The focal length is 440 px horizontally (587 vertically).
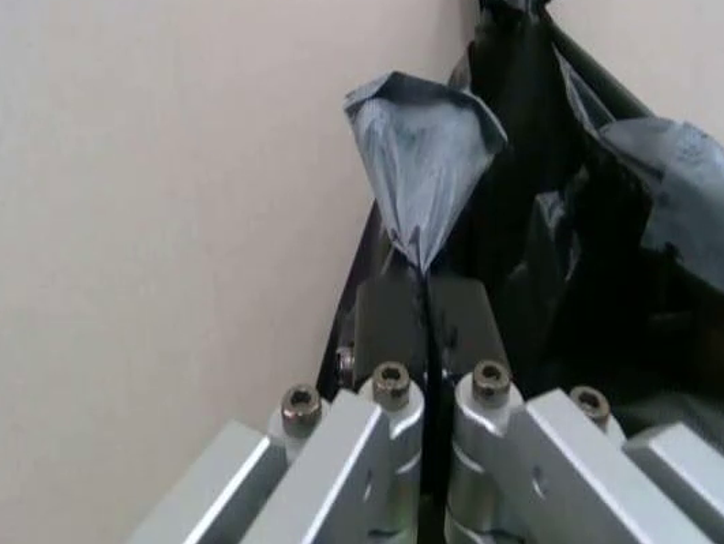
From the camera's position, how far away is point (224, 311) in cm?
34.0

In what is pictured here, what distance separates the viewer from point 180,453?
34.9 cm

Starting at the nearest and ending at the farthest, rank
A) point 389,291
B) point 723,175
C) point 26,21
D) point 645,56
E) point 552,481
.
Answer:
point 552,481 → point 389,291 → point 723,175 → point 26,21 → point 645,56

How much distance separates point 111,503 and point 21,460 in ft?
0.211

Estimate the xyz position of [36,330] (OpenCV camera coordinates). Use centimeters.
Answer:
(-22.4, 3.0, 30.8)

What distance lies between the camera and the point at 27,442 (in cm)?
31.9

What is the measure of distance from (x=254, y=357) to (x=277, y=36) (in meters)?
0.183

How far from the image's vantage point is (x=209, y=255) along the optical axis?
33.0 centimetres

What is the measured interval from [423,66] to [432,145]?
0.792 feet

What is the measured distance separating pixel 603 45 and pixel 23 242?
1.541ft

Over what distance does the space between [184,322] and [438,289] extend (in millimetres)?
269

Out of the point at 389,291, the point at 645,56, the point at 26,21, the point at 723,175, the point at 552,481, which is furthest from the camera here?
the point at 645,56

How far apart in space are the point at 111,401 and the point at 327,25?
262 millimetres

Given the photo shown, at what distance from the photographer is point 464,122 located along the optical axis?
0.130 meters

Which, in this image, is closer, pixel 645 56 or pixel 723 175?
pixel 723 175

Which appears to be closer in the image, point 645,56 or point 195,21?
point 195,21

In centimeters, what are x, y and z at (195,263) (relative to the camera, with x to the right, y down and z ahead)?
(-12.2, -0.5, 32.9)

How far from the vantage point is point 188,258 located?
327 mm

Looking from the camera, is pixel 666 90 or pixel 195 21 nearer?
pixel 195 21

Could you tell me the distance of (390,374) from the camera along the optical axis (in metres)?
0.092

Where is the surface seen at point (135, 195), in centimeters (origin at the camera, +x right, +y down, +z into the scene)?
(-15.7, -4.0, 31.0)

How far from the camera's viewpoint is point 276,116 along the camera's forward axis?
326 millimetres

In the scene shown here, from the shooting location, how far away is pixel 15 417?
0.314 metres
